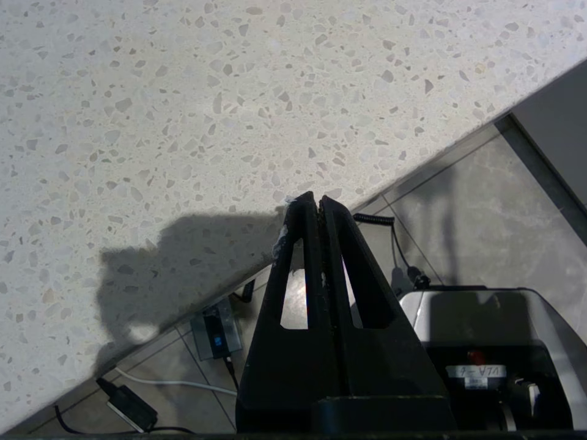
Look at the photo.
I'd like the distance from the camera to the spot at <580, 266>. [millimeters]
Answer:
1002 millimeters
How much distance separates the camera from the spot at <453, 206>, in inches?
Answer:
40.3 inches
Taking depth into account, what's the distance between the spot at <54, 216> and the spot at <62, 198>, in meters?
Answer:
0.007 meters
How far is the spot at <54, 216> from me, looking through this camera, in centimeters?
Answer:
13.4 centimeters
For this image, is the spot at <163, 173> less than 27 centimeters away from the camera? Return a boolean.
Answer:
true
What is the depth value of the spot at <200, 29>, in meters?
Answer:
0.146 meters
